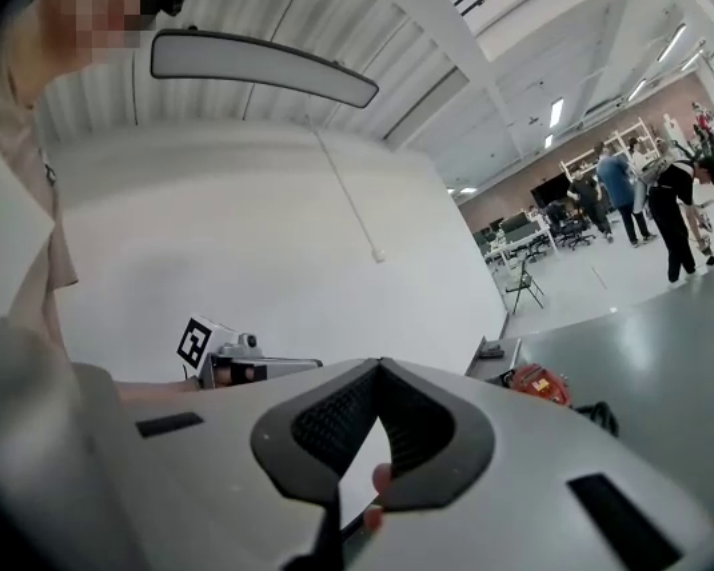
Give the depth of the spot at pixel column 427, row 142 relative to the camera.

about 92.0 in

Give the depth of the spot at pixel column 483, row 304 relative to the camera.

about 84.3 in

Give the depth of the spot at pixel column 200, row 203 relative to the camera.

about 33.0 in

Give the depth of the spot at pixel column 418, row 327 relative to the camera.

about 56.4 in

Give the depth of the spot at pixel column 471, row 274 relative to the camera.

about 86.0 in

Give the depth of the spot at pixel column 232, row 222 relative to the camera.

about 36.1 in

